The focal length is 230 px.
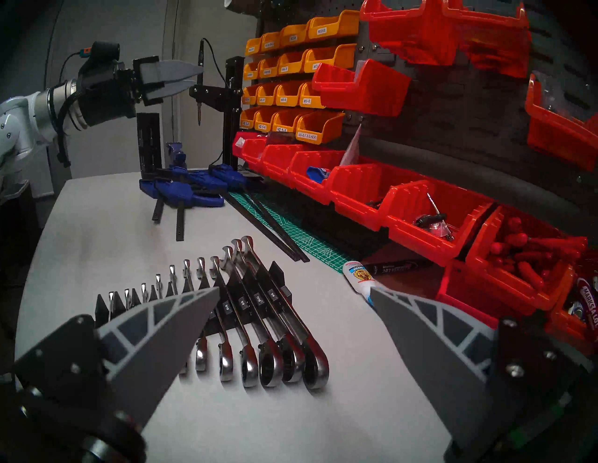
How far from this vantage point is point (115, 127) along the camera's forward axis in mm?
1621

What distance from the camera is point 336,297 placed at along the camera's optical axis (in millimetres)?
307

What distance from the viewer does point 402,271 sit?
0.38 m

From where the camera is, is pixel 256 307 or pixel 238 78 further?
pixel 238 78

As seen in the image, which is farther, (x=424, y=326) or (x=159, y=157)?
(x=159, y=157)

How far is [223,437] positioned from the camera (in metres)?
0.15

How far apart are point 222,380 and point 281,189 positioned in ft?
1.84

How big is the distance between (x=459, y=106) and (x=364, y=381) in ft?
1.42

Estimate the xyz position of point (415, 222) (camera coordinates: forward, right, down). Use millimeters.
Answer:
(321, 176, -11)

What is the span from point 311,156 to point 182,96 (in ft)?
7.08

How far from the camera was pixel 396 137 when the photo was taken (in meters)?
0.44

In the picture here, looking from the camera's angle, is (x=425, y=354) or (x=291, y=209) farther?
(x=291, y=209)

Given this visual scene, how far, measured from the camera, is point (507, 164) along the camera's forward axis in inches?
11.78

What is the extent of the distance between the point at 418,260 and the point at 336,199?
193 millimetres

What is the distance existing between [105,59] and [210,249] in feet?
1.03

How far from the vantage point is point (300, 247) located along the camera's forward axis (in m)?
0.41

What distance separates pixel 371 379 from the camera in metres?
0.21

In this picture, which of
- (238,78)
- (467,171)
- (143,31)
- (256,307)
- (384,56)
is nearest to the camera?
(256,307)

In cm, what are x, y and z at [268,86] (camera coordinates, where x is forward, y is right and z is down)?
(64.1, -7.9, -42.5)

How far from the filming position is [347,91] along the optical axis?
1.102 ft

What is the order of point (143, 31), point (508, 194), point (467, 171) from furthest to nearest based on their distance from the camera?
point (143, 31) → point (467, 171) → point (508, 194)

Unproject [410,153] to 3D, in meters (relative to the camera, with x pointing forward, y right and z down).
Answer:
(0.427, 0.227, -0.149)

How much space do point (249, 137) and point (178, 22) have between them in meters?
2.04
